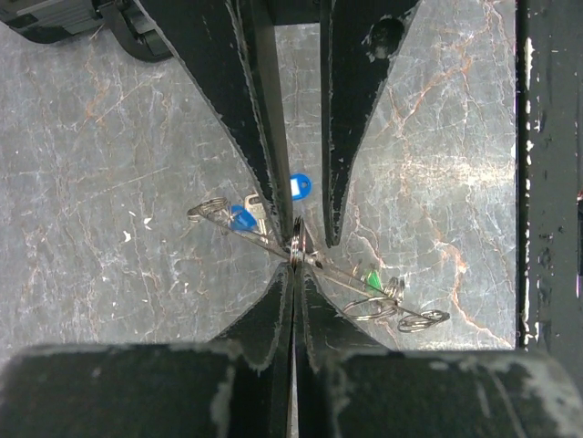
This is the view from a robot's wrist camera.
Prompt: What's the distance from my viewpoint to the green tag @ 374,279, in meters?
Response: 0.338 m

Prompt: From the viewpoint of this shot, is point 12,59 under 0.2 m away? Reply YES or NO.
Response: NO

